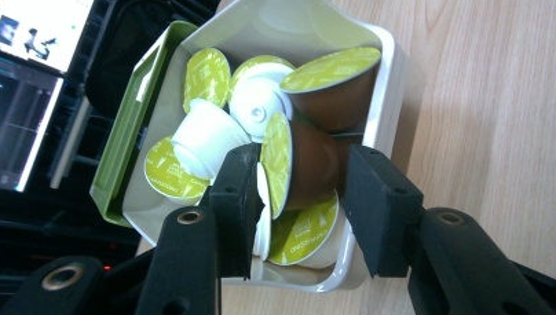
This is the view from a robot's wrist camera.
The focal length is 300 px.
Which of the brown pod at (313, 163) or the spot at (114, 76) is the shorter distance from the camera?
The brown pod at (313, 163), it seems.
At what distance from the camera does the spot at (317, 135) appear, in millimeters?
The camera is 141mm from the spot at (317, 135).
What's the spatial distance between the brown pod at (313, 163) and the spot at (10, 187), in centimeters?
Straight line: 176.7cm.
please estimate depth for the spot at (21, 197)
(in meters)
1.325m.
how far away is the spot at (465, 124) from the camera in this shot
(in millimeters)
Its depth is about 161mm.
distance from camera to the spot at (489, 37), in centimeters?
The camera is 16.5cm from the spot at (489, 37).
